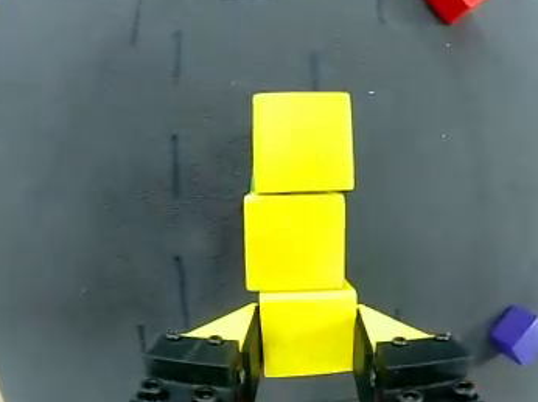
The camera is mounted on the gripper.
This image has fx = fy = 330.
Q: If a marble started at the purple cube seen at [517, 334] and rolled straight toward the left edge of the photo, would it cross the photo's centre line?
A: yes
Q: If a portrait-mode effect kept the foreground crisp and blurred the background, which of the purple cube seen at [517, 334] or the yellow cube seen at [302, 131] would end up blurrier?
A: the purple cube
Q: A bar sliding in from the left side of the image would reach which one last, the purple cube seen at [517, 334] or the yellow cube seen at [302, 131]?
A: the purple cube
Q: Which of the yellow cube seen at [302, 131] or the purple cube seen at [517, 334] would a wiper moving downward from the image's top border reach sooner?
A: the yellow cube
